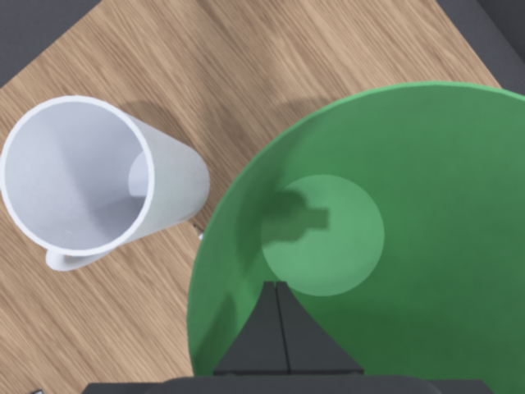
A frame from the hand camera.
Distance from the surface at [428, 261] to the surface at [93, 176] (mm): 289 millimeters
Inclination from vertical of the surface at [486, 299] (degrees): 3°
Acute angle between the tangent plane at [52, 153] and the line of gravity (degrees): 0°
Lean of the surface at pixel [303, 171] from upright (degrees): 17°
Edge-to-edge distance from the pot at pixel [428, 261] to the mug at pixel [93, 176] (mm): 43 millimeters
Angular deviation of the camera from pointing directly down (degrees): 3°
